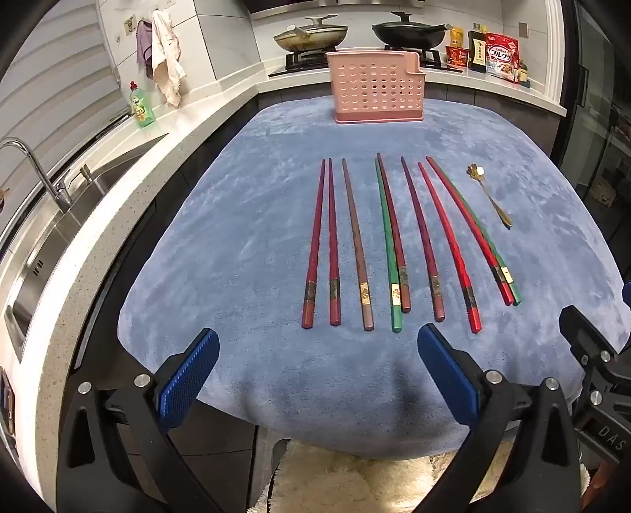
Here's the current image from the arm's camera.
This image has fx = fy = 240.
Q1. distance from camera to the green soap bottle at pixel [141, 105]? Tell me briefly.
A1. 65.0 centimetres from the camera.

Q2. distance from camera to the blue cloth at pixel [256, 236]? Tell me briefly.
A2. 25.4 centimetres from the camera.

Q3. distance from camera to the pink perforated utensil holder at pixel [376, 89]? Tell me briefly.
A3. 36.3 centimetres from the camera.

Q4. distance from camera to the small gold spoon at pixel [491, 197]? Tell me briefly.
A4. 24.8 centimetres from the camera.

Q5. distance from camera to the surface at [483, 123]? Tell me briefly.
A5. 40.0 centimetres from the camera.

